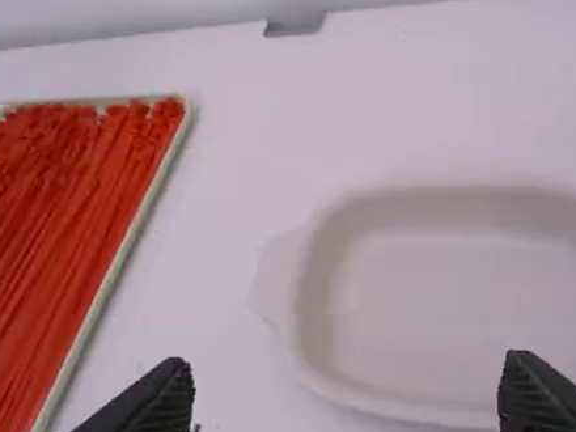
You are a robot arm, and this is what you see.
In this image, the white dish at [474, 300] sits on the gripper's right.
Moving straight along its axis, the tool tip reaches the level of the white dish at [474, 300] after 7.3 inches.
